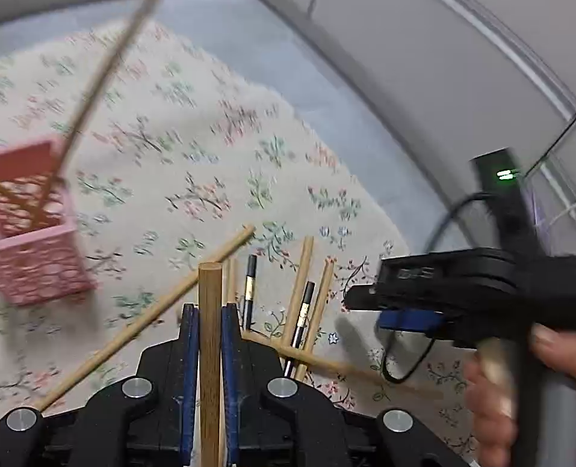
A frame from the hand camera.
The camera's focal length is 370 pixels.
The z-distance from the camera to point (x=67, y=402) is 20.7cm.
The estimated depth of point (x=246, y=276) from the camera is 30.1cm.
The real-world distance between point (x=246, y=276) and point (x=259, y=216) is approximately 6.2cm.
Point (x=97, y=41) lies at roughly 38.7cm from the camera.
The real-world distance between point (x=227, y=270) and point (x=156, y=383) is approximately 22.2cm.
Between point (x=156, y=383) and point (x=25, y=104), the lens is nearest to point (x=156, y=383).
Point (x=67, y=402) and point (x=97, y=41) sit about 42.5cm from each other.
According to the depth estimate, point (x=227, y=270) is 30.0cm from the camera.
